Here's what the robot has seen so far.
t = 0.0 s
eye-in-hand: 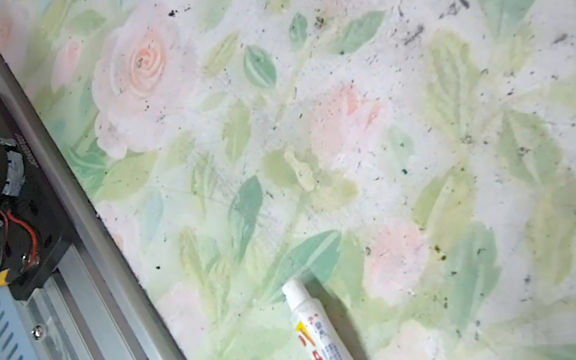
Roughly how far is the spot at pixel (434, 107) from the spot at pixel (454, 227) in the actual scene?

5.8 centimetres

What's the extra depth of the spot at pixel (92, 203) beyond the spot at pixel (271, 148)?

8.2 centimetres

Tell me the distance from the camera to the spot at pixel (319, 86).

27.1 centimetres

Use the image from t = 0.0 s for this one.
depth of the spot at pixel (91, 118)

38.4 centimetres

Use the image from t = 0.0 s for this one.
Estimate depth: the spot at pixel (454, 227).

21.2 centimetres

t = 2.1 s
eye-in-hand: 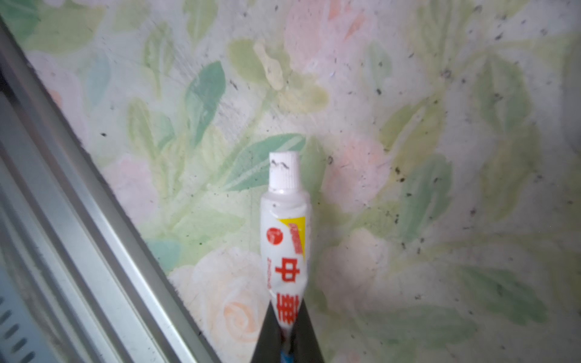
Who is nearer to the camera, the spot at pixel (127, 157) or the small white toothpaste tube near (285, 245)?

the small white toothpaste tube near (285, 245)

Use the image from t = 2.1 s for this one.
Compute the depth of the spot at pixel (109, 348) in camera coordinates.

13.7 centimetres

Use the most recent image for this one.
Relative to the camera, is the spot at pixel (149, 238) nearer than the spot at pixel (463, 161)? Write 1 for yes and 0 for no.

0

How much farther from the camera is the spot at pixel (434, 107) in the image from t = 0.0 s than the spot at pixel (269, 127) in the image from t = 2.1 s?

11.6 centimetres

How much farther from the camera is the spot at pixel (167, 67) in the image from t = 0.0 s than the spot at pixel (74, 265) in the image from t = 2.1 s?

20.8 centimetres

